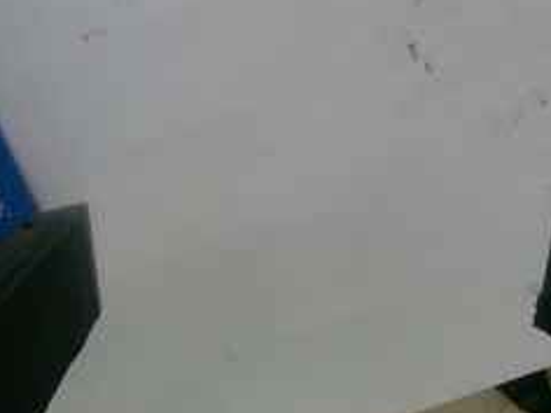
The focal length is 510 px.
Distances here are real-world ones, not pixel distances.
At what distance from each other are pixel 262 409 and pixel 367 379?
0.176 ft

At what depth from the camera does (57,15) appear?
220mm

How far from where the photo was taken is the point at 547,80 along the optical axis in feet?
0.724

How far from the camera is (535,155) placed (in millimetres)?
227

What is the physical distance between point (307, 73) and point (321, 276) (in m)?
0.093

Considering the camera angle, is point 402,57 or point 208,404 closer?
point 402,57

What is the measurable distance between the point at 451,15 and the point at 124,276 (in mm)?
189

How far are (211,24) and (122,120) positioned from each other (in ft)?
0.192

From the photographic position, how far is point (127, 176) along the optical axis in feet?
0.761

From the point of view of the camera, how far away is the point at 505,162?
22.8 centimetres

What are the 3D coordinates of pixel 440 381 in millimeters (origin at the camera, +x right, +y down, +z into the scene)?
(79, 84, 246)

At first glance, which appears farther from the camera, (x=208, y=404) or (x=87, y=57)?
(x=208, y=404)

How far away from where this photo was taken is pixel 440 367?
24.5 cm

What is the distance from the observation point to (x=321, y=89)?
223mm

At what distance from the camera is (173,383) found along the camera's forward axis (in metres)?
0.249

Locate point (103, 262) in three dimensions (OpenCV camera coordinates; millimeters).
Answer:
(-82, 27, 239)

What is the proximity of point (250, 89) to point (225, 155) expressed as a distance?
1.24 inches

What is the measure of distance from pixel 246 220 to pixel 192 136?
4.6cm

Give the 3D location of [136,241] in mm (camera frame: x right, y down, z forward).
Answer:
(-65, 16, 237)

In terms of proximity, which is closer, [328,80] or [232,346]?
[328,80]

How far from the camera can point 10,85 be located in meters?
0.225
